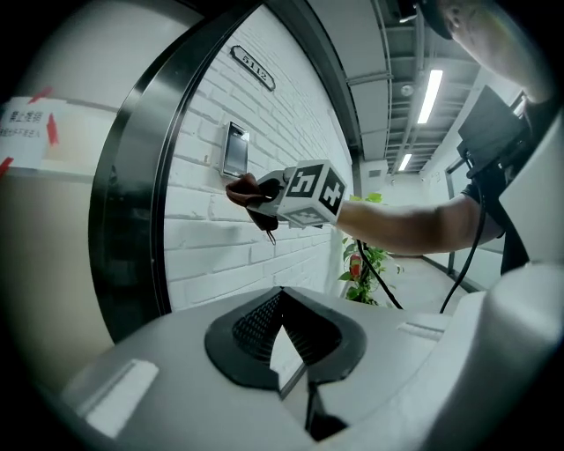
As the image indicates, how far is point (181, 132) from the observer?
214 millimetres

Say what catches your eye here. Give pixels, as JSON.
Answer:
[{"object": "cloth", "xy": [248, 192]}]

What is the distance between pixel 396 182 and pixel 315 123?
5.224 meters

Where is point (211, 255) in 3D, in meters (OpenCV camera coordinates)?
(-0.172, 0.074, 0.293)

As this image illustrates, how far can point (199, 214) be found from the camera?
0.886 feet

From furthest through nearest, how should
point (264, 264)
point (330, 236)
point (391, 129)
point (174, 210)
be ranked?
1. point (391, 129)
2. point (330, 236)
3. point (264, 264)
4. point (174, 210)

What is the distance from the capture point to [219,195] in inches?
12.24

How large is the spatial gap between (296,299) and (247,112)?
0.528 meters

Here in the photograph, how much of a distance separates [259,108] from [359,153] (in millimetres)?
4094

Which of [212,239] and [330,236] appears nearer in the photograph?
[212,239]

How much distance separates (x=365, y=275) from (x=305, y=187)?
148.2 cm

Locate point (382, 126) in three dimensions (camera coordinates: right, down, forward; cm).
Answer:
(195.7, -192.0, 187.6)

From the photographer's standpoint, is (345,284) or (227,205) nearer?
(227,205)

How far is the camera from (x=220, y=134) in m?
0.297

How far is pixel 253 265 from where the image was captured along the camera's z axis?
0.409 m

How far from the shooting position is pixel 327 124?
128.7 cm

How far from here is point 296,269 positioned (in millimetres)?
653

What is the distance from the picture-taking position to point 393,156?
301.2cm
